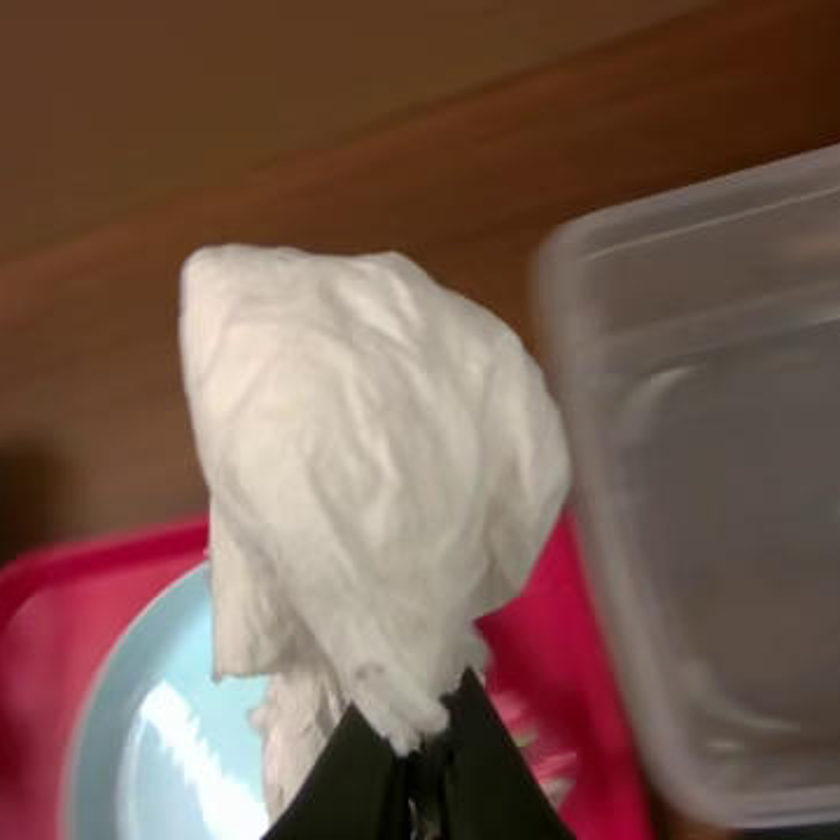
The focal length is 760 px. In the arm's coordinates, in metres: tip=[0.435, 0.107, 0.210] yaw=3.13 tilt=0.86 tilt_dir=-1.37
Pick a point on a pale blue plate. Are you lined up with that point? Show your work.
Pale blue plate: pixel (164, 778)
Spot straight below the gripper: (418, 695)
Error right in the image ≈ -0.162 m
Error up in the image ≈ -0.021 m
Image right, in the arm's axes = (cos(yaw), sin(yaw)) = (cos(3.13), sin(3.13)) = (-1.000, 0.012)
Image up, in the arm's axes = (-sin(yaw), cos(yaw)) = (-0.012, -1.000)
Move = error right × image right + error up × image up = -0.162 × (-1.000, 0.012) + (-0.021) × (-0.012, -1.000) = (0.162, 0.019) m
New position = tip + move = (0.435, 0.107) + (0.162, 0.019) = (0.597, 0.126) m
Length of the move = √(0.162² + 0.019²) = 0.163 m
Lined up (within 0.02 m)? 0.163 ≥ 0.02, so no
